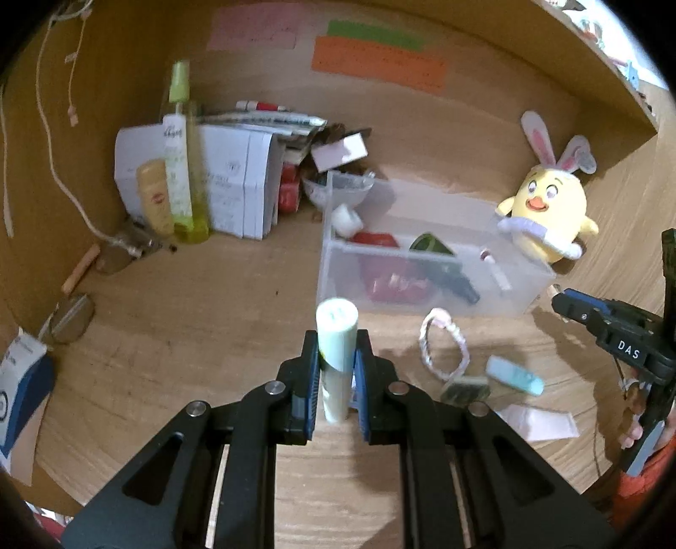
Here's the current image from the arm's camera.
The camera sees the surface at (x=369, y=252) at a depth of 19 centimeters.
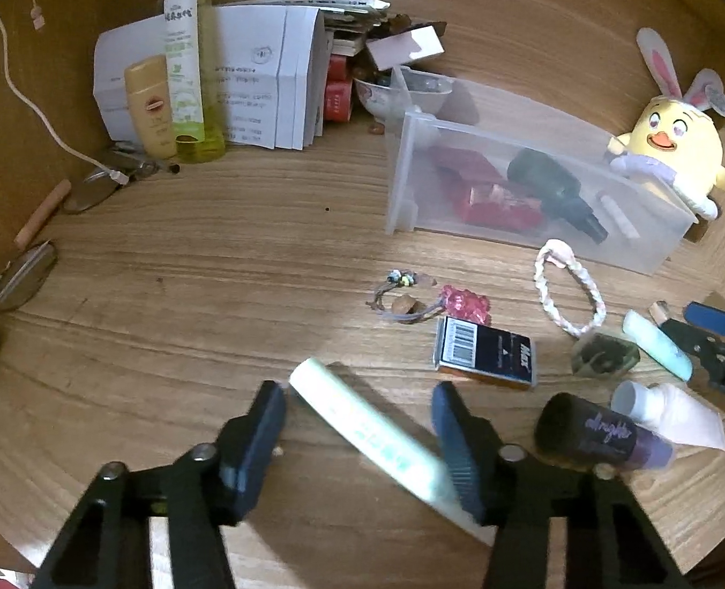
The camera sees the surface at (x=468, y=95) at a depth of 26 centimeters.
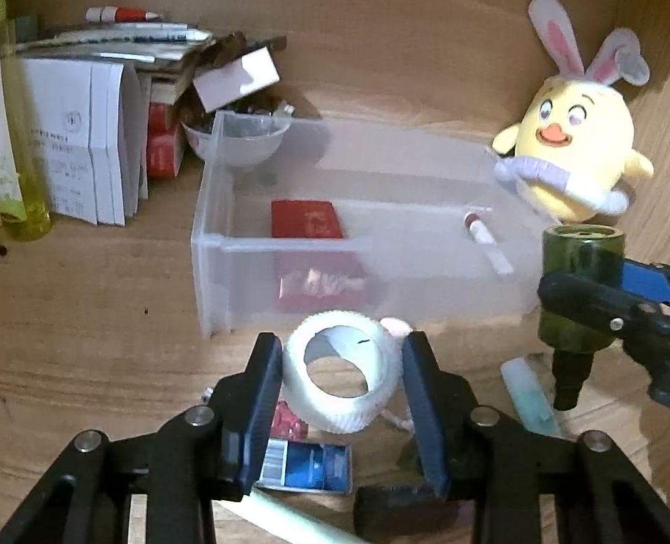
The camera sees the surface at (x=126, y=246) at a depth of 26 centimeters.
